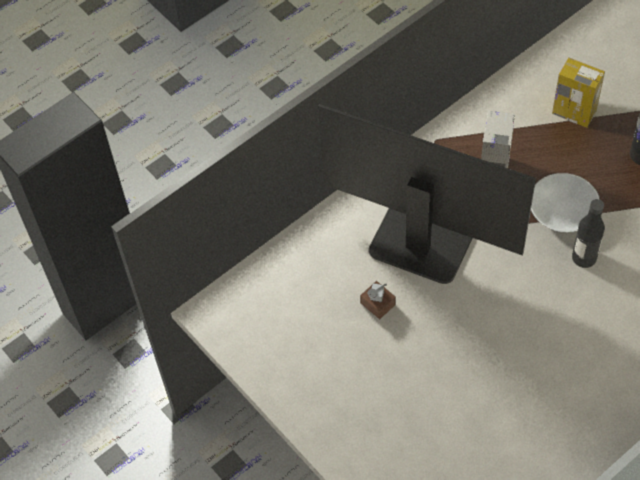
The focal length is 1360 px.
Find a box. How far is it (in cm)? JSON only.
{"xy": [578, 92], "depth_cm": 334.2}
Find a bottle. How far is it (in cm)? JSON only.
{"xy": [589, 236], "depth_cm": 310.6}
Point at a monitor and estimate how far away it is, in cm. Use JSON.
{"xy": [426, 192], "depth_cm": 302.2}
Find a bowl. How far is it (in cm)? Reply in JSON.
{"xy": [562, 201], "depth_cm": 331.9}
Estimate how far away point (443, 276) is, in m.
3.217
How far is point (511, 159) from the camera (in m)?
3.395
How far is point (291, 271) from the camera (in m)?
3.254
